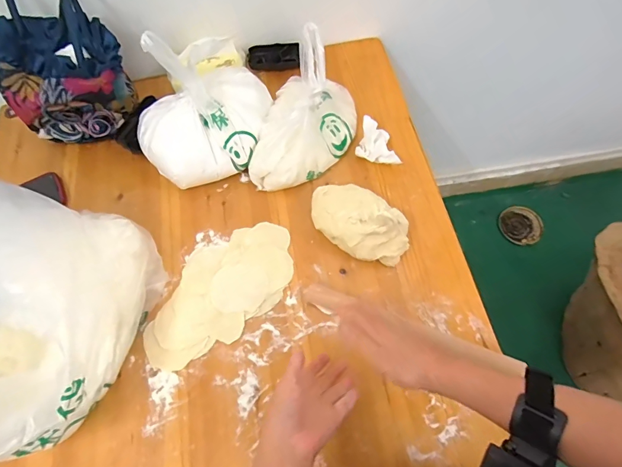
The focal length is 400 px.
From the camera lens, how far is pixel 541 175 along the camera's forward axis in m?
1.400

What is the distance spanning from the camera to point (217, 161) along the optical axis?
63.5cm

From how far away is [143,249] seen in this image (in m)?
0.575

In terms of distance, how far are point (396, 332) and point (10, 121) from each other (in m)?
0.809

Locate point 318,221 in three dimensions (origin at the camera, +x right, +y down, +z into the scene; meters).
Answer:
(0.011, -0.018, 0.593)

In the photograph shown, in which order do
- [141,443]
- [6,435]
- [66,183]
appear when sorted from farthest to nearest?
[66,183] > [141,443] > [6,435]

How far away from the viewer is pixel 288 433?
372mm

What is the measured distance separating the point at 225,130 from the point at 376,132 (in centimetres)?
25.2

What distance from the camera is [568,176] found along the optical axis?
1.397 metres

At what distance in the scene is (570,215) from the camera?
1.404 m

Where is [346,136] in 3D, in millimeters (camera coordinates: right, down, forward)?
(61, -167, 683)

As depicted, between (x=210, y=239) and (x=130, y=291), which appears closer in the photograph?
(x=130, y=291)

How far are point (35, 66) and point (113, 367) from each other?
0.480 m

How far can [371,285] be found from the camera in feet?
1.944

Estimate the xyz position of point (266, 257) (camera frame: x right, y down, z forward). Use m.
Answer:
(-0.068, 0.037, 0.608)

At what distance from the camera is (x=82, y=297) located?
0.473 meters

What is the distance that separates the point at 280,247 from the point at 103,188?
1.100 feet

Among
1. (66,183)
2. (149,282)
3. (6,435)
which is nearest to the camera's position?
(6,435)

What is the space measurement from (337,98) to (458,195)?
2.982 ft

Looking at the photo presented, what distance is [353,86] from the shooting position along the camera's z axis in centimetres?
77.6

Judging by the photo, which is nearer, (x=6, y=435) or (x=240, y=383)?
(x=6, y=435)

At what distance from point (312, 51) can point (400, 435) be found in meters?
0.539
